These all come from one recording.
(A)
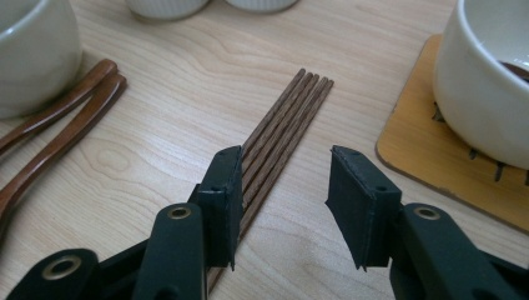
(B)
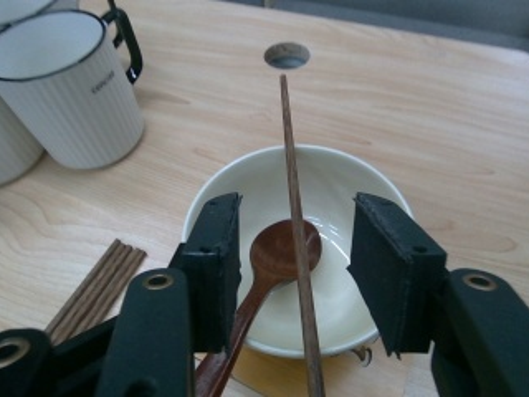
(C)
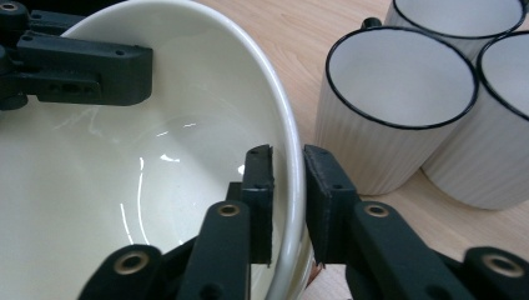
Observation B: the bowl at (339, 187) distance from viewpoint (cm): 22
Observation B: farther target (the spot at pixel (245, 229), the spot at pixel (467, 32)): spot at pixel (467, 32)
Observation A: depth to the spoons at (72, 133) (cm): 18
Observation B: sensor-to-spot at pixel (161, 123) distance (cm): 34
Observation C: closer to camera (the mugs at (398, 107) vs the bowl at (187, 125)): bowl
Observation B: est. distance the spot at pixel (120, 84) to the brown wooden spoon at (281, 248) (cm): 18
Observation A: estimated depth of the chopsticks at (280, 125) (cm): 18
